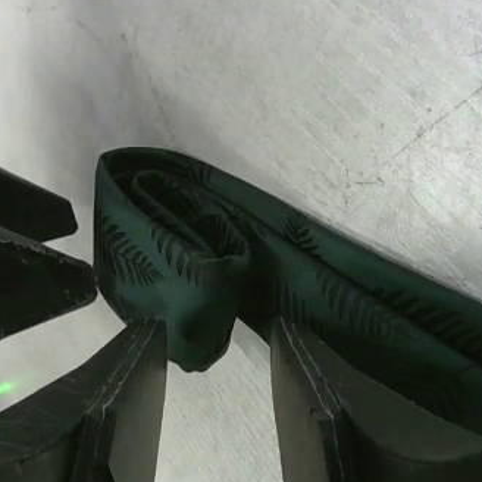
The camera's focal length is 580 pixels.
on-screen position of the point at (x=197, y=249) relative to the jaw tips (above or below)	Above.
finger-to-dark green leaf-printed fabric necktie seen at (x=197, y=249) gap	1.0 inches.
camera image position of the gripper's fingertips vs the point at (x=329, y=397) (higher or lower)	Higher.
